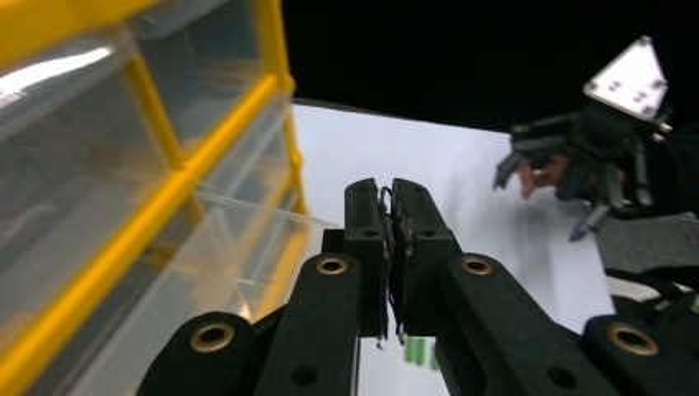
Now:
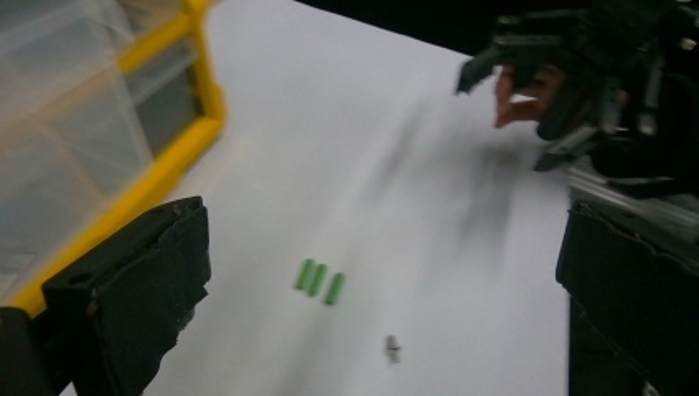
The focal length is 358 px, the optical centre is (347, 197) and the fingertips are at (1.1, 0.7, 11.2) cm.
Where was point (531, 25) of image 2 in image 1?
[539, 131]
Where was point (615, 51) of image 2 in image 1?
[606, 145]
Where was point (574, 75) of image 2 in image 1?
[579, 160]
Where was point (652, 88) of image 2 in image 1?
[640, 168]
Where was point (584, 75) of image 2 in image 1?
[587, 161]
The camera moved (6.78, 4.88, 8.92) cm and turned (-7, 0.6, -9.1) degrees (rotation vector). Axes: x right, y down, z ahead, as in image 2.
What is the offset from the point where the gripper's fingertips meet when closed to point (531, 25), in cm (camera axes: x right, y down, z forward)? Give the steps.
In image 1: (539, 131)
Lens distortion: small
Corrected for the turn = (539, 131) rotated by (7, -0.6, 9.1) degrees = (551, 117)
Parallax in y = 117 - 25 = 92 px
Pixels from centre = 117 - 197 = -80 px
Depth = (focal length * move down - pixels from centre * move ahead) / parallax = (358 * 4.88 - (-80) * 8.92) / 92 = (1747.04 - (-713.6)) / 92 = 2460.64 / 92 = 26.7 cm
Right of the camera ~ 13.9 cm
Down from the camera ~ -13.0 cm
Offset = (right, down, depth) - fingertips = (13.9, -13.0, 26.7) - (1.1, 0.7, 11.2) = (12.8, -13.7, 15.5) cm
Between the fingers? no
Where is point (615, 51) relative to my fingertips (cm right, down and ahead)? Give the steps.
In image 1: (606, 145)
Lens distortion: small
Corrected for the turn = (606, 145) rotated by (7, -0.6, 9.1) degrees = (613, 142)
Parallax in y = 142 - 51 = 91 px
Pixels from centre = 142 - 197 = -55 px
Depth = (focal length * move down - pixels from centre * move ahead) / parallax = (358 * 4.88 - (-55) * 8.92) / 91 = (1747.04 - (-490.6)) / 91 = 2237.64 / 91 = 24.6 cm
Right of the camera ~ 18.6 cm
Down from the camera ~ -10.1 cm
Offset = (right, down, depth) - fingertips = (18.6, -10.1, 24.6) - (1.1, 0.7, 11.2) = (17.5, -10.8, 13.4) cm
Between the fingers? no
